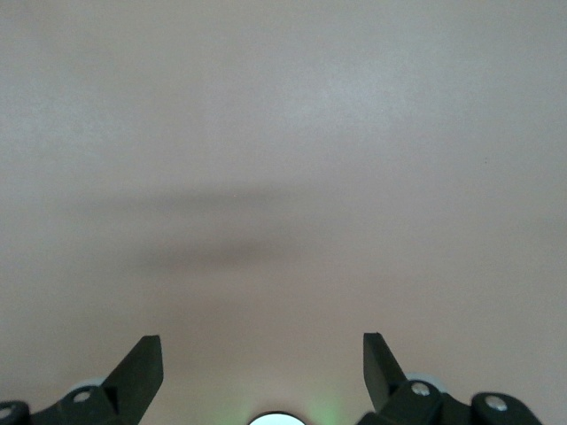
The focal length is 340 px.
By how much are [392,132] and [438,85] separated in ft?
0.340

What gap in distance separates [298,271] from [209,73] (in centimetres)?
36.9

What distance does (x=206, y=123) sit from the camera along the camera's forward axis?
22.58 inches

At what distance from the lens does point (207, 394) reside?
26.63 inches

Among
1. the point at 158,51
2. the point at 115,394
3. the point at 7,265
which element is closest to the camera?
the point at 115,394

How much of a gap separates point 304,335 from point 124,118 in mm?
502

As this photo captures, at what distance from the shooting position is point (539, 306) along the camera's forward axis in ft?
2.055

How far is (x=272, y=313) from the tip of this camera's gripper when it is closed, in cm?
49.2

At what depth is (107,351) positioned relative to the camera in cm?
66.1

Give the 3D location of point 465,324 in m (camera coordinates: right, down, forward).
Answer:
(0.336, 0.207, 0.636)

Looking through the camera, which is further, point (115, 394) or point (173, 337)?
point (173, 337)

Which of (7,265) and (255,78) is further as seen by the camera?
(7,265)

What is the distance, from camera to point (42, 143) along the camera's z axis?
0.587 meters

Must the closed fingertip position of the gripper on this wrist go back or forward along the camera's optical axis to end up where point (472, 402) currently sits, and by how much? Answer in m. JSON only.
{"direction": "back", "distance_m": 0.062}

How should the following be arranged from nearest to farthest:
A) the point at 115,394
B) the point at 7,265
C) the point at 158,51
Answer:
the point at 115,394 < the point at 158,51 < the point at 7,265

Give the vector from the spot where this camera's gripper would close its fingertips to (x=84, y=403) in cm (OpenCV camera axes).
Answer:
(-4.8, -0.4, -6.4)

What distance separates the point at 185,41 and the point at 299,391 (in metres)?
0.668

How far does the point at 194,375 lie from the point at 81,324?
0.236 meters

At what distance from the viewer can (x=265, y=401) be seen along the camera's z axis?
0.677 metres

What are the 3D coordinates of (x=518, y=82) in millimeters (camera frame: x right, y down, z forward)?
(376, -212, 547)

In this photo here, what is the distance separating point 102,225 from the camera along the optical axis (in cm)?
61.1

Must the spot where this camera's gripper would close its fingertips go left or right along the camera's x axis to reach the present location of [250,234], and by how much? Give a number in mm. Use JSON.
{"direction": "left", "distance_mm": 52}

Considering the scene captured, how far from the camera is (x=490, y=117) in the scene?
56.0 centimetres

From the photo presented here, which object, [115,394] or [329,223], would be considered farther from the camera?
[329,223]

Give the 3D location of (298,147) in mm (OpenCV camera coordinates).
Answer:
(21, -112, 579)

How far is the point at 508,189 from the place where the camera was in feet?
1.912

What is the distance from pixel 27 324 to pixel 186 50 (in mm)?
589
